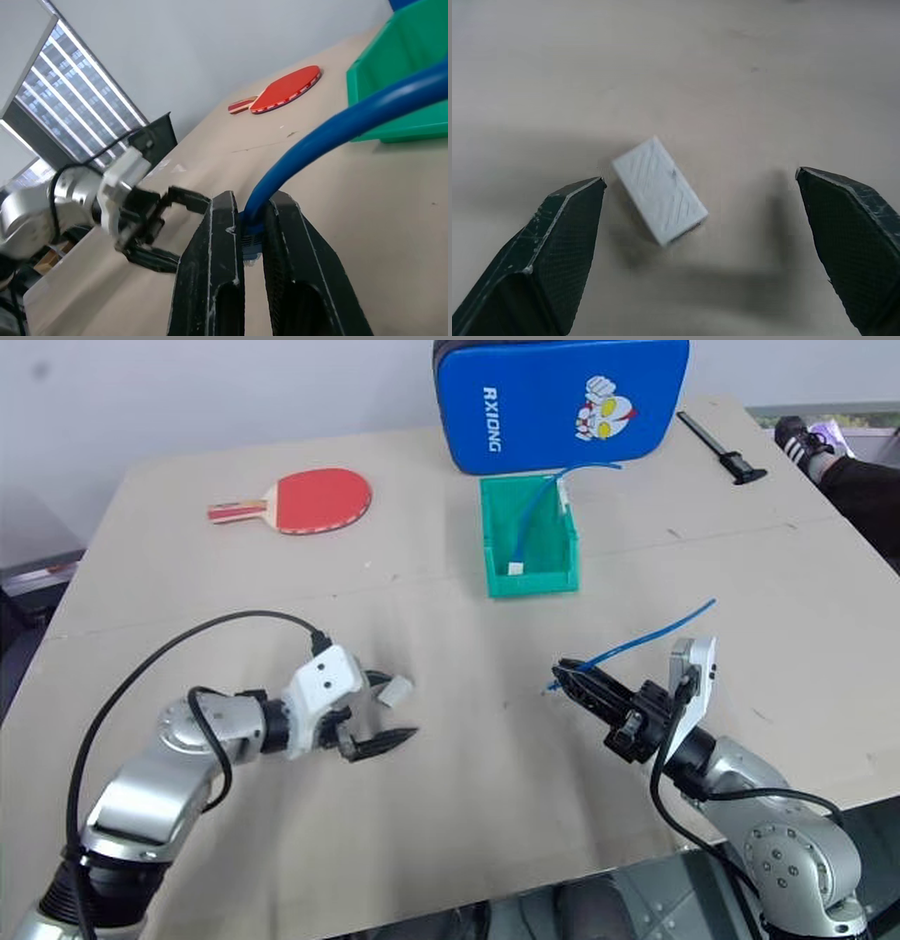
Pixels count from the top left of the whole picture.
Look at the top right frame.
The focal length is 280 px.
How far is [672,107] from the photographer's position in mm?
120

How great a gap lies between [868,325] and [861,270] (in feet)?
0.04

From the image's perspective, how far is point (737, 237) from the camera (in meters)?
0.10

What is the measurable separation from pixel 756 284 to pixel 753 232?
1.7 cm

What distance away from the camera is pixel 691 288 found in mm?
92

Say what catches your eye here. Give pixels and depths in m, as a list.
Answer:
- small white plastic coupler [658, 190]: 0.092 m

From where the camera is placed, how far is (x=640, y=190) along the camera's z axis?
9.1 centimetres

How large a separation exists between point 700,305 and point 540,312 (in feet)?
0.16

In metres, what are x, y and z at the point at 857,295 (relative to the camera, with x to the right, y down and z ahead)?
(0.045, 0.031, 0.067)

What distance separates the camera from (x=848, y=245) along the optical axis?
0.07 metres

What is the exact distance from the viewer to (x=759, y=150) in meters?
0.11

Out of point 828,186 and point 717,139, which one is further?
point 717,139

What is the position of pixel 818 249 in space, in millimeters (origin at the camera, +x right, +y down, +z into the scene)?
(46, 26, 88)

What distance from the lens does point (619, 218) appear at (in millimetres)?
103

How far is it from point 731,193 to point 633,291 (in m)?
0.05

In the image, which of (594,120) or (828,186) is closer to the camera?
(828,186)

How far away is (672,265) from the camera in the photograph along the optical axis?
9.5 cm
